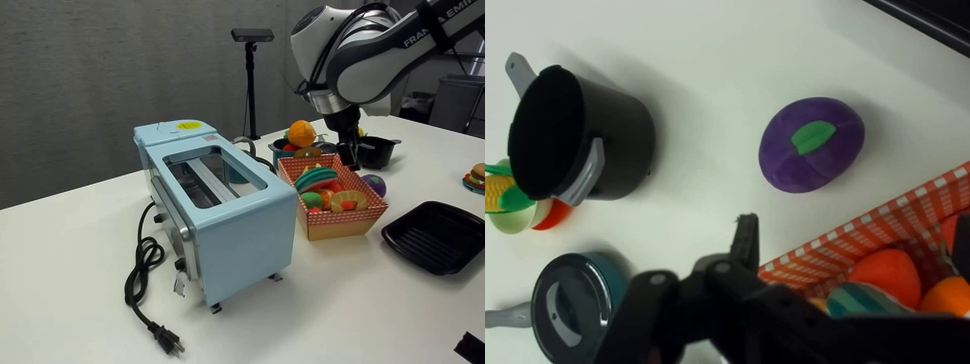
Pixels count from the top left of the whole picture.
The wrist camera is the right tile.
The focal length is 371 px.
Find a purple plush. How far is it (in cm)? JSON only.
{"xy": [812, 144], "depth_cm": 25.2}
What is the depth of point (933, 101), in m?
0.29
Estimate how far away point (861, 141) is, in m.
0.27
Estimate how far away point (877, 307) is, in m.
0.20
